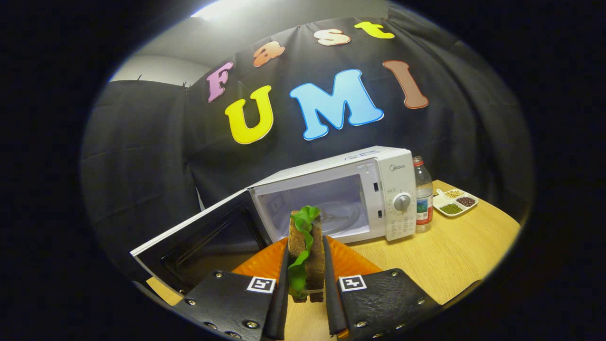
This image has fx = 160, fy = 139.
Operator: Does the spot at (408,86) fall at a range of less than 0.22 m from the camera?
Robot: no
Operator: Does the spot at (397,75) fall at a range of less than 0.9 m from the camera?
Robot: yes
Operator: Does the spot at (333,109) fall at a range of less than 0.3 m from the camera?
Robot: no
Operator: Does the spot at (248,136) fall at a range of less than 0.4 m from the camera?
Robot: no
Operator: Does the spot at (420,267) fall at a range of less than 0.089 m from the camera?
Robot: no
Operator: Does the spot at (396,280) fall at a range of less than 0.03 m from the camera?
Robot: no
